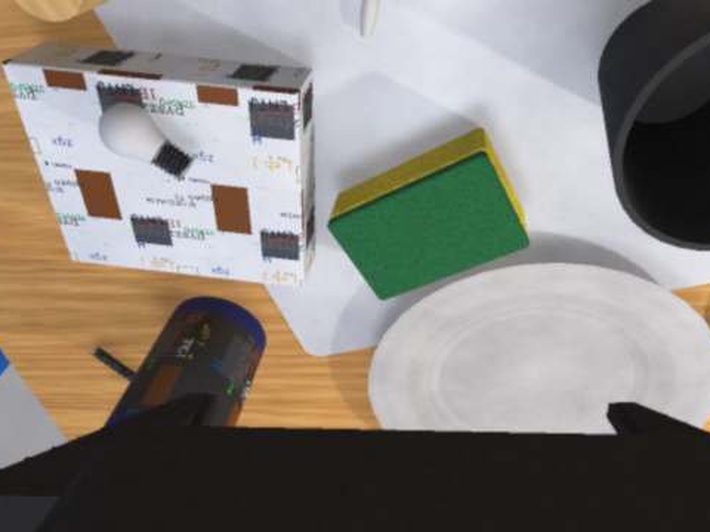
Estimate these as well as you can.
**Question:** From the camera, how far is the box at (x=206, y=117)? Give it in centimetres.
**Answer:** Roughly 24.8 cm

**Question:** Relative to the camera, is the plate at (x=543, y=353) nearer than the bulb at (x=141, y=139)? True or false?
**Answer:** False

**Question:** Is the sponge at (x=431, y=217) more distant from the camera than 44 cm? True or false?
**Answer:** False

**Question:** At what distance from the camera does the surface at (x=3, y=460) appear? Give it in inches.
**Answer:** Roughly 77.0 in

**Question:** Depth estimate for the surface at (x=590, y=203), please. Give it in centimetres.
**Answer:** Roughly 28.1 cm

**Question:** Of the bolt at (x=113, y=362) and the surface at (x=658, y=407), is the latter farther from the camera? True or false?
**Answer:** False

